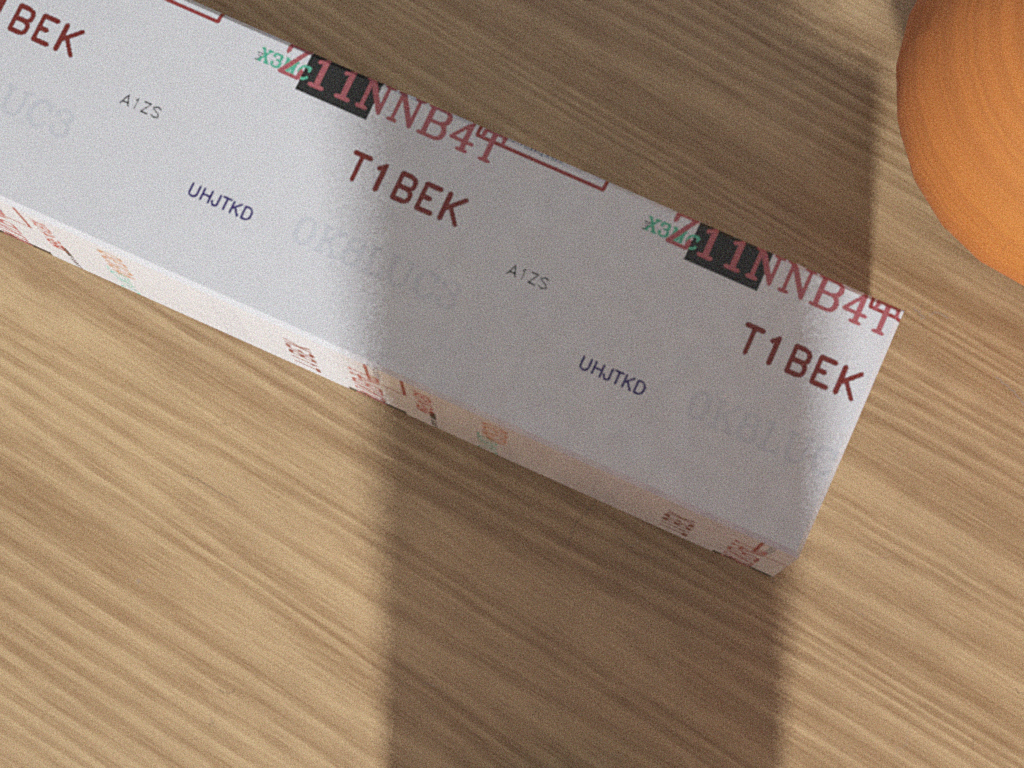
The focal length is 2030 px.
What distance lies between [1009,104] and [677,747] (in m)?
0.12

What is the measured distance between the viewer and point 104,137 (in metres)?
0.33

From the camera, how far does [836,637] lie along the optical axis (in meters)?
0.35

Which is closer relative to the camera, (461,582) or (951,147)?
(951,147)

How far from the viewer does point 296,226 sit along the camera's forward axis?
1.076 ft

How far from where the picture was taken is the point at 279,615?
0.35 meters

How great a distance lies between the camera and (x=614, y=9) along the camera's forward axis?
1.219 ft

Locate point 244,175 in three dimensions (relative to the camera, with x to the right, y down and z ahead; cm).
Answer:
(-4.3, -3.4, 33.0)

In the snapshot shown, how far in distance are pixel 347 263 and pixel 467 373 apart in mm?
26

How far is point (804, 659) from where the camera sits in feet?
1.15

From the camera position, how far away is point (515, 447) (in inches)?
13.32

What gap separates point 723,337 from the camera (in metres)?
0.33

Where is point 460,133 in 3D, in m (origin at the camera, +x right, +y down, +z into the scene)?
(-0.008, -0.041, 0.331)

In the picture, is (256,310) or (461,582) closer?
(256,310)

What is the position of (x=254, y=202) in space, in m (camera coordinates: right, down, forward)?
(-0.042, -0.029, 0.329)

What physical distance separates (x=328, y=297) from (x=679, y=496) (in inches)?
2.54

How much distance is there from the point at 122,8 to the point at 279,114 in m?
0.03

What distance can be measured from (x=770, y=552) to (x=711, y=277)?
45 millimetres

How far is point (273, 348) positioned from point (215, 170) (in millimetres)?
37

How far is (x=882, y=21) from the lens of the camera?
0.37 metres
